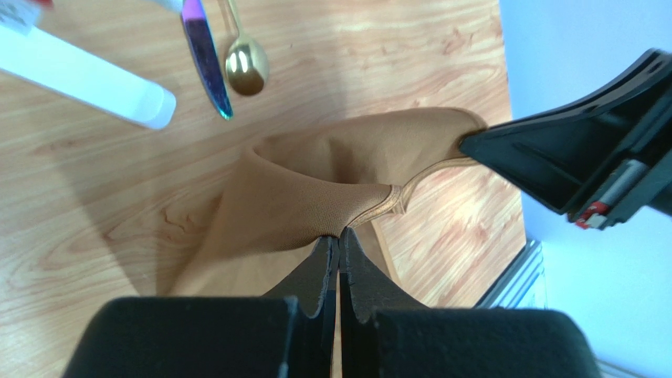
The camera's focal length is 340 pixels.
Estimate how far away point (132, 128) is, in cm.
24.6
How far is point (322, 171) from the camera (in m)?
0.230
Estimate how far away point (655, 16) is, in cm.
47.7
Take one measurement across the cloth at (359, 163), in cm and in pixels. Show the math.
Actual span ≈ 21.4 cm
Opposite edges: (208, 232), (471, 112)
Apparent span = √((471 - 208)² + (232 - 112)²) = 289 px
